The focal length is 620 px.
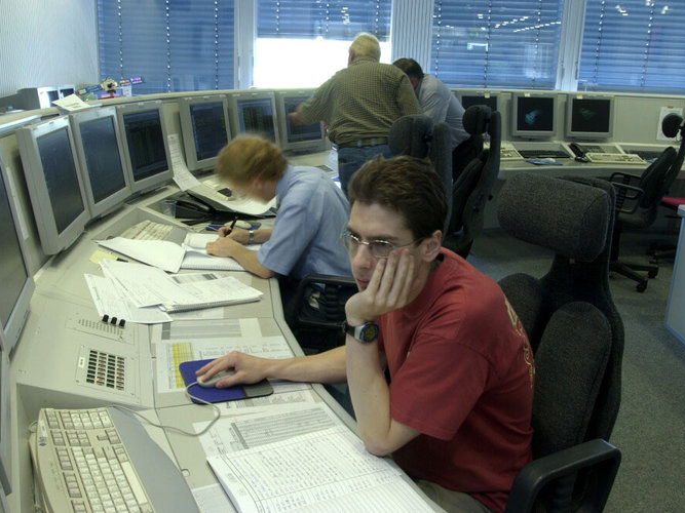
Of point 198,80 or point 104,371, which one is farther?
point 198,80

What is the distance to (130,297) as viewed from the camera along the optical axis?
5.15 feet

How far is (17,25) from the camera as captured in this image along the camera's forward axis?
4.73 metres

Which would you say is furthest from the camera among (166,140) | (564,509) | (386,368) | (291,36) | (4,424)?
(291,36)

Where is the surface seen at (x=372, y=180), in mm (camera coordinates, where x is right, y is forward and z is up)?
(53, 1100, 137)

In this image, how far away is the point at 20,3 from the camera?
4.76 metres

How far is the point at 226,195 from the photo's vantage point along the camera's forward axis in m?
2.86

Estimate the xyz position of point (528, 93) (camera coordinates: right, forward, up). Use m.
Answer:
(1.40, 4.67, 1.23)

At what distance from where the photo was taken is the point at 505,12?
5844 millimetres

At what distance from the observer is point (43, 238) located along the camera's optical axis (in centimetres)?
154

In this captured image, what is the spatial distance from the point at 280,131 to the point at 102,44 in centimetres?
295

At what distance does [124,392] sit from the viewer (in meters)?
1.15

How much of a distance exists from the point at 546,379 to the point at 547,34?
17.8 feet

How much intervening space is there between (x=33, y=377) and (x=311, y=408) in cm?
51

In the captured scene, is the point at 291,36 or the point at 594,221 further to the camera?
the point at 291,36

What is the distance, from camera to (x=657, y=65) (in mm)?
6057

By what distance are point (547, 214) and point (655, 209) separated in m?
2.99

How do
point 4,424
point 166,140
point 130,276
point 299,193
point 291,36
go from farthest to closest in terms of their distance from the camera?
point 291,36 > point 166,140 > point 299,193 > point 130,276 > point 4,424

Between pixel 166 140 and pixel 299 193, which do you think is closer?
pixel 299 193

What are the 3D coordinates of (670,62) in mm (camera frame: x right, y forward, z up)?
(3176, 6052, 1888)

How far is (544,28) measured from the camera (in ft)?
19.3

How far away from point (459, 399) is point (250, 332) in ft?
2.11

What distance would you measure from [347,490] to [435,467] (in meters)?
0.29
